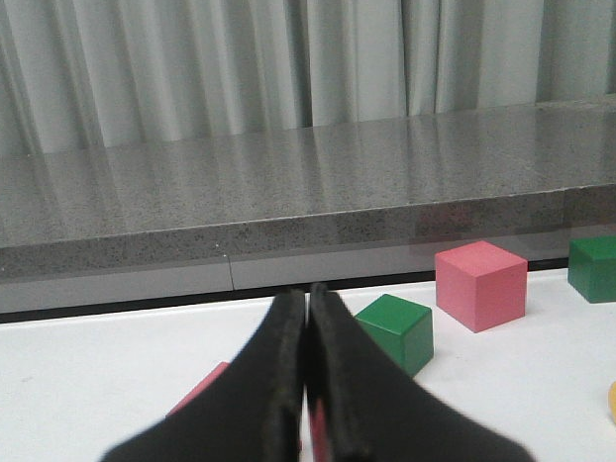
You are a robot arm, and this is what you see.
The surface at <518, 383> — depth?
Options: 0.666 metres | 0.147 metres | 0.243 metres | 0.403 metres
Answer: 0.403 metres
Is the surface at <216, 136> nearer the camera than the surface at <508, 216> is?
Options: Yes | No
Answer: No
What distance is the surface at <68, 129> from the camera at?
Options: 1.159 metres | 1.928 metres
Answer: 1.159 metres
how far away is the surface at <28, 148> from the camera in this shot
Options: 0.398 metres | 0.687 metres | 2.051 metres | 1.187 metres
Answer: 1.187 metres
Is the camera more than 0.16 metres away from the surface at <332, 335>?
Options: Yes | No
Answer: No
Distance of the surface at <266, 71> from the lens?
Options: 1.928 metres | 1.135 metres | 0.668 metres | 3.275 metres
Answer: 1.135 metres
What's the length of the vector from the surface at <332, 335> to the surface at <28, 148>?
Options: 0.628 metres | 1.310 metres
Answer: 1.310 metres
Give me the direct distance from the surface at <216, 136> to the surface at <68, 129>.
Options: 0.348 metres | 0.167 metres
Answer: 0.348 metres
